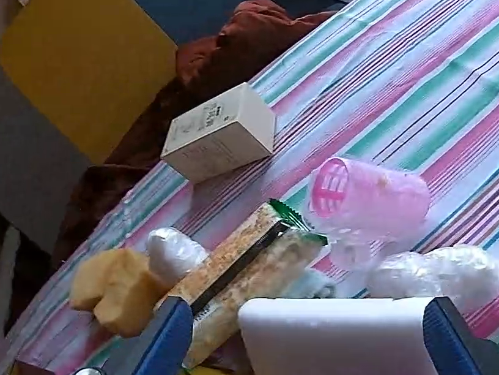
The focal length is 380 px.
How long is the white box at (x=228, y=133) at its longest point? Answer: Around 11.4 cm
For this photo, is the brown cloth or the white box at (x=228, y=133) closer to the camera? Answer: The white box
